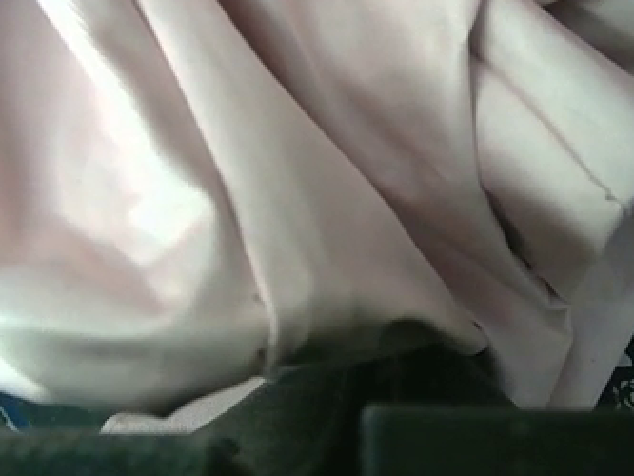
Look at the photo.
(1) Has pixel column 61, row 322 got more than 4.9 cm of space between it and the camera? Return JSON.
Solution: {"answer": true}
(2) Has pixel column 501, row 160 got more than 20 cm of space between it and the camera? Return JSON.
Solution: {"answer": false}
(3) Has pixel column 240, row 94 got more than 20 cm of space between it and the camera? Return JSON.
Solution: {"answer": false}
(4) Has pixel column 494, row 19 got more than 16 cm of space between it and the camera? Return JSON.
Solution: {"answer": false}
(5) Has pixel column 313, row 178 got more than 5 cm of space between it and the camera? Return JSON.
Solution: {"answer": true}
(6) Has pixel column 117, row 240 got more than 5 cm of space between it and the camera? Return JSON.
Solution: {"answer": true}
